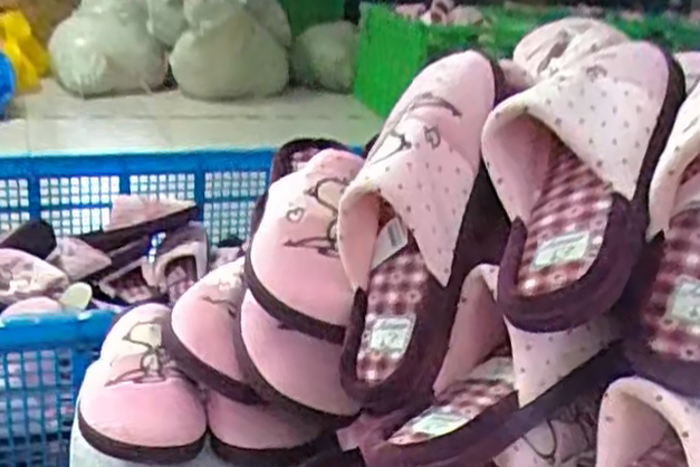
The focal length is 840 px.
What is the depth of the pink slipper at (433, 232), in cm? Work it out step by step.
Edges: (421, 71), (426, 393)
Actual size parallel to the image plane ≈ 21.2 cm
Size in the image = √((426 − 421)² + (393 − 71)²) = 322 px
Distance from the camera = focal length × actual size / size in the image = 840 × 21.2 / 322 = 55.3 cm
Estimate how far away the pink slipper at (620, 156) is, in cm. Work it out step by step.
Edges: (609, 46), (528, 331)
Actual size parallel to the image plane ≈ 18.4 cm
Size in the image = √((609 − 528)² + (331 − 46)²) = 296 px
Distance from the camera = focal length × actual size / size in the image = 840 × 18.4 / 296 = 52.2 cm
